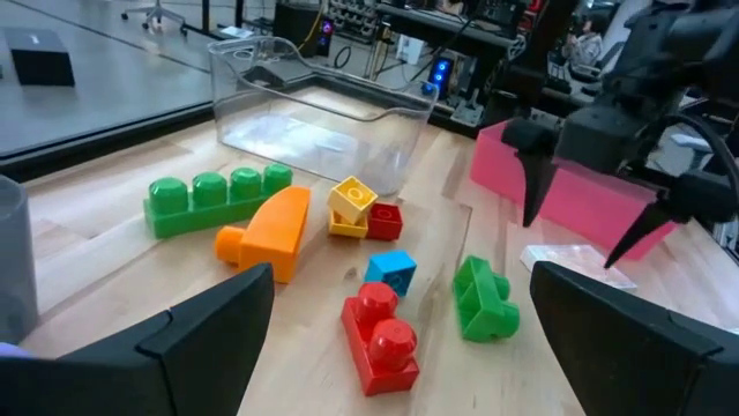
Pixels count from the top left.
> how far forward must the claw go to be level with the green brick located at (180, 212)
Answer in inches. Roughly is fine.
Around 7 in forward.
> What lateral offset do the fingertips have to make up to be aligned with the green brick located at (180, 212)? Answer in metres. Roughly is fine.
0.16 m to the left or so.
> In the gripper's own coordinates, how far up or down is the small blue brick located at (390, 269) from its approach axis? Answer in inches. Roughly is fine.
You'd move 3 in down.
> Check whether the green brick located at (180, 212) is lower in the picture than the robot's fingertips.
No.
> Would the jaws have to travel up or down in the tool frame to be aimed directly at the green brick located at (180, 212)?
You'd move down.
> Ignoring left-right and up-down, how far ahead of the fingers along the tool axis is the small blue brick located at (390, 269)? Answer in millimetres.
Roughly 144 mm ahead of the tips.
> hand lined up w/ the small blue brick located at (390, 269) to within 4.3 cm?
no
